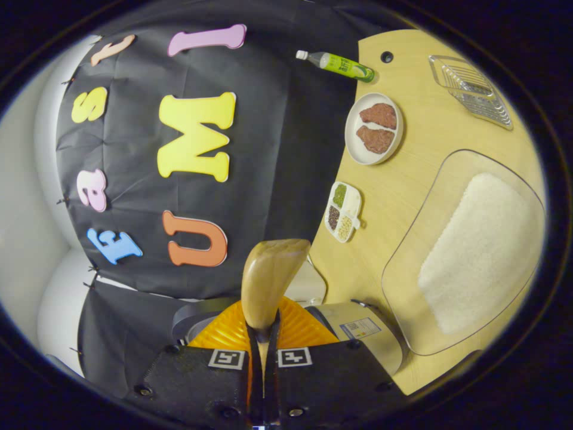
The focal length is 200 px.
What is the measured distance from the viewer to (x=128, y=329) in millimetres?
531

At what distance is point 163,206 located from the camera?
2.005 feet

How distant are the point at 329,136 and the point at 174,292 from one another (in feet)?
3.318

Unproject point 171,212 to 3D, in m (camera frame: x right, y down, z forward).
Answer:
(-0.431, -0.014, 0.625)

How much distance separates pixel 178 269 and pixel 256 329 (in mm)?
798

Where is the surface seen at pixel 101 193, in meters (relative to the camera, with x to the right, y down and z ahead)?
(-0.777, -0.117, 0.521)

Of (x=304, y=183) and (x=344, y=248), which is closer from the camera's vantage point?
(x=344, y=248)

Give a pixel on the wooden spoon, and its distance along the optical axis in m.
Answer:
[270,280], 0.084 m

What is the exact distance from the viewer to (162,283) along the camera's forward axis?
2.381 ft

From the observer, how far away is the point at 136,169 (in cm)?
52.7

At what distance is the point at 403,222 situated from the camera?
13.54 inches

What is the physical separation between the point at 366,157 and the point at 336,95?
0.278 m

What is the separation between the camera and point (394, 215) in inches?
14.71

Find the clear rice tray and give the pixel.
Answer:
(474, 257)

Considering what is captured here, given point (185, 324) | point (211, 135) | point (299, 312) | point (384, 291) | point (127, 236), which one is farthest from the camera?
point (127, 236)

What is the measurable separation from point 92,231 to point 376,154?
4.013 feet

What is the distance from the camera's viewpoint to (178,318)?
19.3 centimetres

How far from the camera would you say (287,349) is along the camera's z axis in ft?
0.201

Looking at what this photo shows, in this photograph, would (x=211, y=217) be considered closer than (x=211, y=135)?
No
